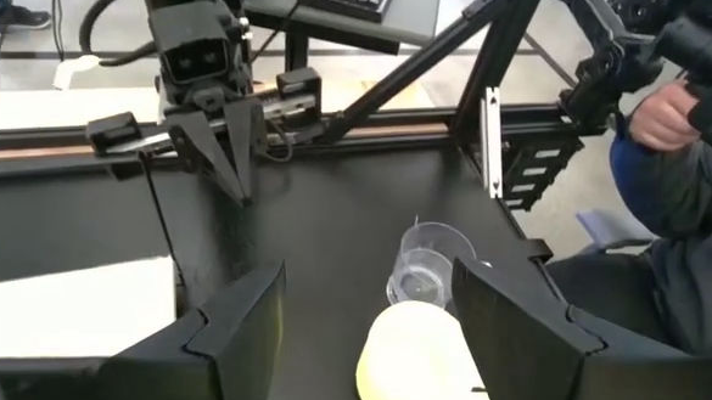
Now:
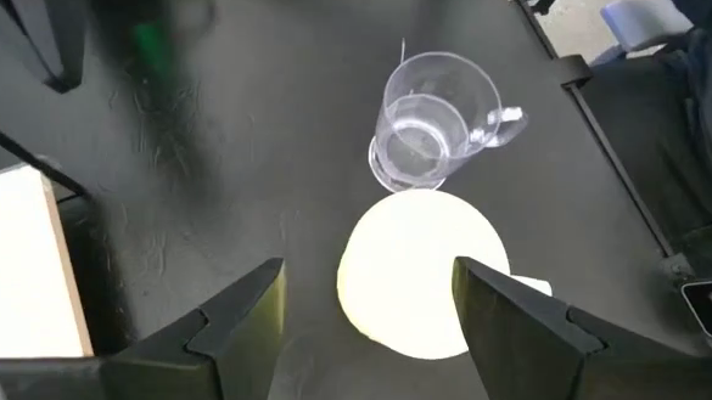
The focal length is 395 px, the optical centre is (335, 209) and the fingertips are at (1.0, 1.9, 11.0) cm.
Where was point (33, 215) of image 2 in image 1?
[162, 287]
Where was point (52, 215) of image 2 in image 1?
[174, 290]
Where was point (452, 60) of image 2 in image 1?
[445, 228]
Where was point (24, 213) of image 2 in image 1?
[158, 285]
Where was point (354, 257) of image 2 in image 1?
[373, 343]
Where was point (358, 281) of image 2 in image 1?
[378, 364]
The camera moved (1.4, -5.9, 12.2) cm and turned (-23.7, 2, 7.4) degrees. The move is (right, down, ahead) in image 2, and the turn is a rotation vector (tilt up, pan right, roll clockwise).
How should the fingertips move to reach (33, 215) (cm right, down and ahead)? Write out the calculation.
Match in image 1: (162, 287)
Lens distortion: small
With the camera's turn undone = (162, 287) rotated by (23.7, -2, -7.4) degrees = (147, 145)
Disparity in x = 147 - 33 = 114 px
Pixels from centre = 147 - 335 = -188 px
Depth = (focal length · move right - pixels from centre · move ahead) / disparity = (395 · 1.4 - (-188) · 12.2) / 114 = (553 - (-2293.6)) / 114 = 2846.6 / 114 = 25.0 cm
Right of the camera ≈ -19.4 cm
Down from the camera ≈ 0.4 cm
Offset = (right, down, depth) - fingertips = (-19.4, 0.4, 25.0) - (1.0, 1.9, 11.0) = (-20.4, -1.5, 14.0) cm
Between the fingers? no
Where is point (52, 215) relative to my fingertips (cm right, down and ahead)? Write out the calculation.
Match in image 1: (174, 290)
Lens distortion: small
With the camera's turn undone = (174, 290) rotated by (23.7, -2, -7.4) degrees = (160, 146)
Disparity in x = 160 - 52 = 108 px
Pixels from centre = 160 - 335 = -175 px
Depth = (focal length · move right - pixels from centre · move ahead) / disparity = (395 · 1.4 - (-175) · 12.2) / 108 = (553 - (-2135)) / 108 = 2688 / 108 = 24.9 cm
Right of the camera ≈ -18.1 cm
Down from the camera ≈ 0.4 cm
Offset = (right, down, depth) - fingertips = (-18.1, 0.4, 24.9) - (1.0, 1.9, 11.0) = (-19.1, -1.5, 13.9) cm
Between the fingers? no
